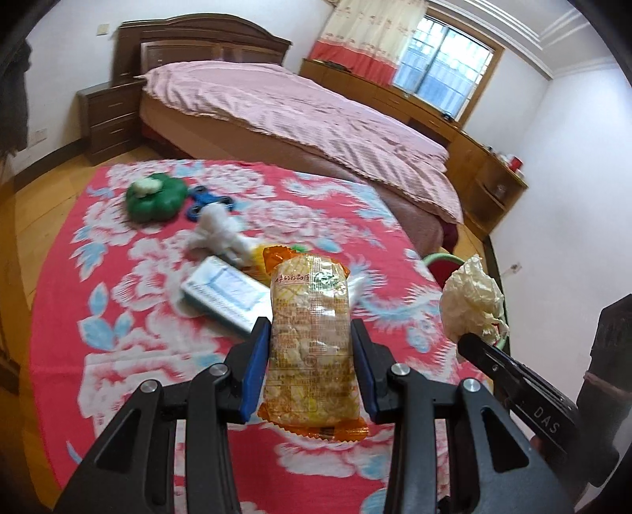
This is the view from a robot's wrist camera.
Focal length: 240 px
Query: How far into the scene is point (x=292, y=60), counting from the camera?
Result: 240.2 cm
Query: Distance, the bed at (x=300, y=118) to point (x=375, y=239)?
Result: 78.9 cm
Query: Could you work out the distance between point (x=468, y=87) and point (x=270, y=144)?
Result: 334.9 cm
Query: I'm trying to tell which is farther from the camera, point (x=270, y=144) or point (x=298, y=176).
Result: point (x=270, y=144)
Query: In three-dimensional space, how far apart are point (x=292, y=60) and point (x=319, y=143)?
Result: 273.4 cm
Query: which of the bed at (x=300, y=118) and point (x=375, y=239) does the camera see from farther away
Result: the bed at (x=300, y=118)
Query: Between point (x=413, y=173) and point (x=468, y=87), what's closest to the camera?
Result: point (x=413, y=173)
